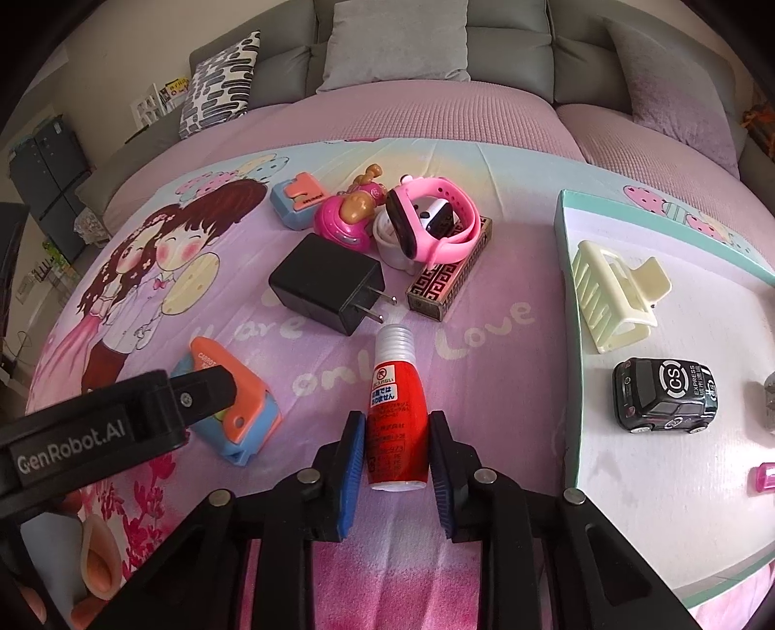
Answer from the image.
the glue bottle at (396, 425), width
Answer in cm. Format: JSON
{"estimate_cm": 2}

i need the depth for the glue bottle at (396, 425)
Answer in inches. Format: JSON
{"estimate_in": 4}

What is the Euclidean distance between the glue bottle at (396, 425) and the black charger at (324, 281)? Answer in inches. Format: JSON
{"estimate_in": 3}

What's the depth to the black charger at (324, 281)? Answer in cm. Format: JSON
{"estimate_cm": 15}

